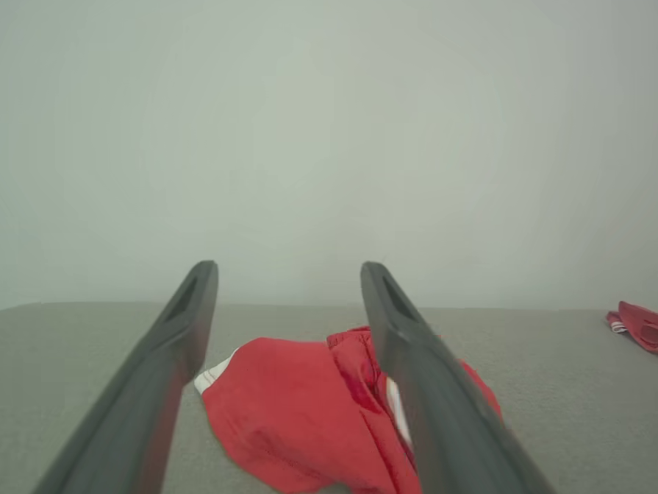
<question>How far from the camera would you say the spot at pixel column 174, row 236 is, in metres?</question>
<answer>0.580 m.</answer>
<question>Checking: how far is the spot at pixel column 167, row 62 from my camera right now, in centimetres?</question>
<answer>50.0 cm.</answer>
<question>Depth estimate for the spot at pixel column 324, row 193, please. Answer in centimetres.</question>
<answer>61.7 cm.</answer>
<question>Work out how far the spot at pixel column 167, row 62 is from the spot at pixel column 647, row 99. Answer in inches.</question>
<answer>32.6 in.</answer>
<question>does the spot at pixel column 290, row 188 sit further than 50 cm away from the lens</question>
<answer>Yes.</answer>
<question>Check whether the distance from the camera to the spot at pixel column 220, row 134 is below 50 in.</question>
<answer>Yes.</answer>
